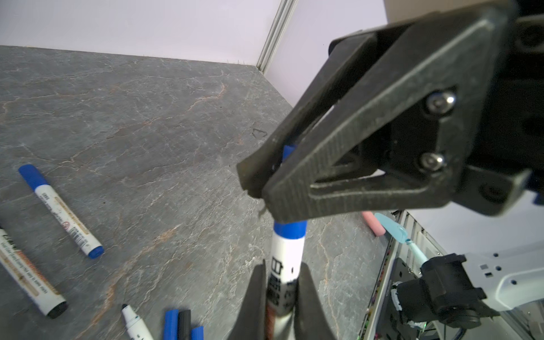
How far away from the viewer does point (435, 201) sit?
3.08 inches

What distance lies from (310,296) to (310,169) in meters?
0.042

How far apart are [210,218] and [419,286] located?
0.382 metres

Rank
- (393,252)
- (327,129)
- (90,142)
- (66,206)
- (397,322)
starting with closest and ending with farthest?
(327,129), (66,206), (90,142), (397,322), (393,252)

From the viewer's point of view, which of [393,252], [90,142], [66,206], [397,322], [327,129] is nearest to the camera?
[327,129]

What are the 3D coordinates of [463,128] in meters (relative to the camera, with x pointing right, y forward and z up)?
(0.063, 0.064, 0.012)

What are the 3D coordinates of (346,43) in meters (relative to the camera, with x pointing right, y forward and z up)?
(0.034, 0.091, 0.055)

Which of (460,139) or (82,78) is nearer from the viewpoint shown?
(460,139)

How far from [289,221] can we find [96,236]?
28.0 cm

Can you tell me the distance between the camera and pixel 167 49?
49.7 cm

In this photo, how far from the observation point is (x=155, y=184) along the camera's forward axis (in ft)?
0.977

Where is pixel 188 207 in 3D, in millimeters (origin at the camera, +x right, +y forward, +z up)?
(-137, 300, -59)

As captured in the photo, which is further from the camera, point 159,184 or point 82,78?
point 82,78

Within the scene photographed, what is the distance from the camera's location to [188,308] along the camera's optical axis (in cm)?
23.1

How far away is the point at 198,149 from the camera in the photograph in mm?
375

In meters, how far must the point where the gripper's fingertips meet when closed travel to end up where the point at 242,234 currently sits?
0.234

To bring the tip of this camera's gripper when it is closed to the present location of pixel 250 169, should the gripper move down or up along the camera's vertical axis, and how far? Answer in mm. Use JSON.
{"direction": "up", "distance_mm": 50}

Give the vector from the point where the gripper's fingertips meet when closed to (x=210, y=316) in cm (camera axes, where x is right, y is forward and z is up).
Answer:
(-8.0, 14.2, -12.1)

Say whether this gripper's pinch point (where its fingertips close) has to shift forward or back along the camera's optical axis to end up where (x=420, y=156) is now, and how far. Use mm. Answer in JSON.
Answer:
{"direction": "back", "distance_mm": 21}

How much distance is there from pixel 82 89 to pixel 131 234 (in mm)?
272

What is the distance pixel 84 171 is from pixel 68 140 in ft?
0.189

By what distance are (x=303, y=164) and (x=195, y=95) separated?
48.2 centimetres

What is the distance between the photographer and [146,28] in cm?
43.8

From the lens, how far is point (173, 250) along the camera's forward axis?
10.13 inches

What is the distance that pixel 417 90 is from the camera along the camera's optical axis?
0.056 metres

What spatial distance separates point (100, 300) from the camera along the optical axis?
0.202m

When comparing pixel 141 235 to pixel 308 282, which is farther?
pixel 141 235
